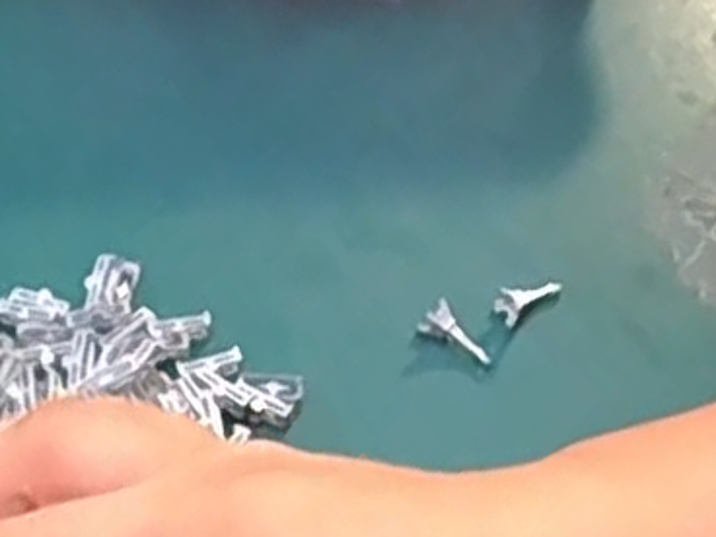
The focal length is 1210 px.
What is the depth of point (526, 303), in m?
0.331
